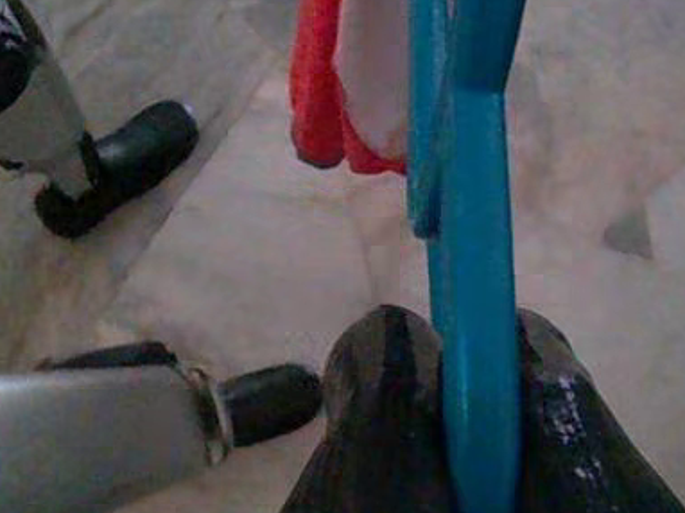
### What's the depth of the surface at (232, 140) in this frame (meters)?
About 0.734 m from the camera.

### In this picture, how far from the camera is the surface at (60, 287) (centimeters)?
Roughly 73.4 cm.

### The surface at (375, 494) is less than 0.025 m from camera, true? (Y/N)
N

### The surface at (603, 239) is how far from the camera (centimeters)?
Somewhere near 67.5 cm.

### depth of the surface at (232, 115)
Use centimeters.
Around 73.8 cm.

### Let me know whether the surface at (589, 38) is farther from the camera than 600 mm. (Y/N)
Y

